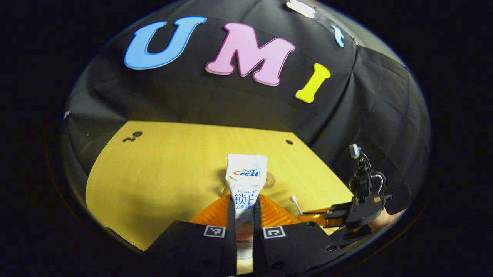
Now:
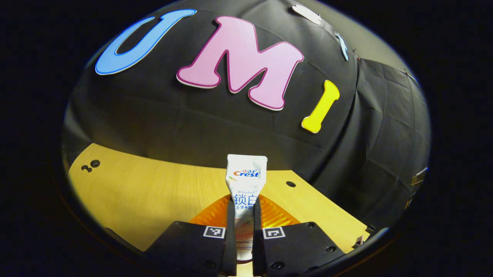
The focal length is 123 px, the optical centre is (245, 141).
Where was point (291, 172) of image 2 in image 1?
[292, 134]
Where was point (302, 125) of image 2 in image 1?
[297, 96]
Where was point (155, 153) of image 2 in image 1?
[189, 119]
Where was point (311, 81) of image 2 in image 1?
[301, 64]
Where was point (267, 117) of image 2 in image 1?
[268, 90]
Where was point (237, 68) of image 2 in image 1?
[244, 60]
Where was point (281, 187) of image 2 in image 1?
[281, 142]
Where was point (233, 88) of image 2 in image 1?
[243, 73]
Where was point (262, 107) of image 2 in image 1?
[263, 84]
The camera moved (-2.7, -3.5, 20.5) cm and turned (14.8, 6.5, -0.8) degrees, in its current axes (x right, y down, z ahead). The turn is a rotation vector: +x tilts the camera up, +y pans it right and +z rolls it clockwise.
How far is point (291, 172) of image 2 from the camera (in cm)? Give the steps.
Same point in image 1: (292, 134)
Lens distortion: too large to triangulate
Depth ≈ 65.3 cm
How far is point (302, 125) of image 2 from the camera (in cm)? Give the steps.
Same point in image 1: (297, 96)
Lens distortion: too large to triangulate
Depth ≈ 48.5 cm
